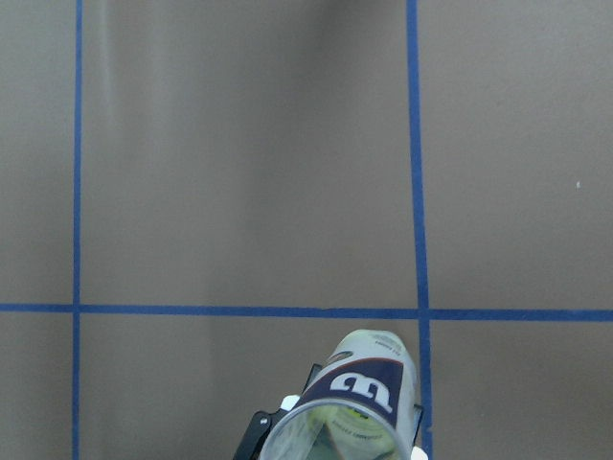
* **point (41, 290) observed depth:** 0.51 m
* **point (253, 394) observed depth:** 0.44 m
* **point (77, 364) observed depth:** 0.49 m
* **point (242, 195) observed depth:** 0.46 m
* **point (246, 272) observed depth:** 0.45 m
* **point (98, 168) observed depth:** 0.51 m
